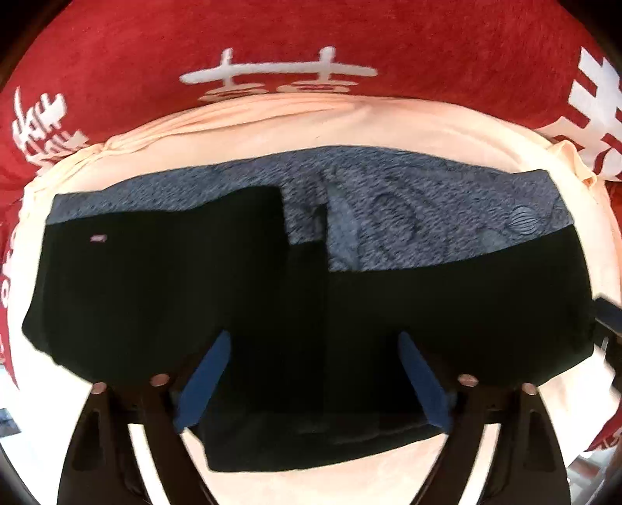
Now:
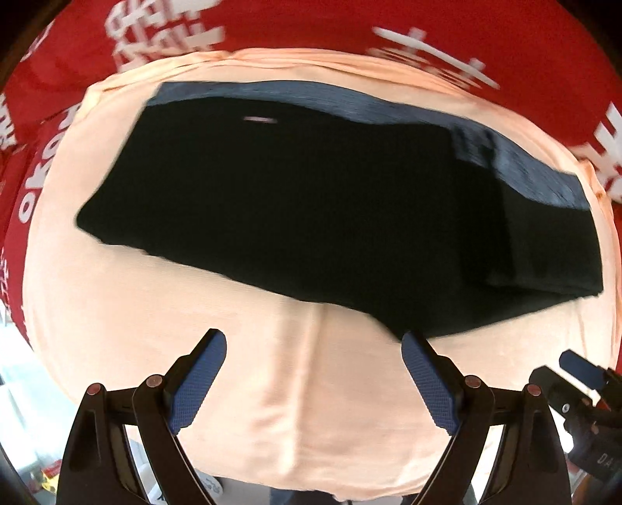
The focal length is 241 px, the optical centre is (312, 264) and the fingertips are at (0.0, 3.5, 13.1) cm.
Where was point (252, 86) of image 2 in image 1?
[103, 194]
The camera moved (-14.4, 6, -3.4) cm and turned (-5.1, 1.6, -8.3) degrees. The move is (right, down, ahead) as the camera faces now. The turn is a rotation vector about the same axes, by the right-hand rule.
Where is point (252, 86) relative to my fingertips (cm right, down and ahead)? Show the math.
Same point in image 1: (103, 194)
Lens distortion: too large to triangulate
Depth ~ 16.7 cm
Right of the camera ~ -5.4 cm
Down from the camera ~ -15.9 cm
From the fingertips = (right, down, depth) - fingertips = (-5.4, -15.9, 16.7) - (0.0, 3.5, 13.1) = (-5.4, -19.4, 3.6) cm
If I closed now, would that point be between the fingertips? no
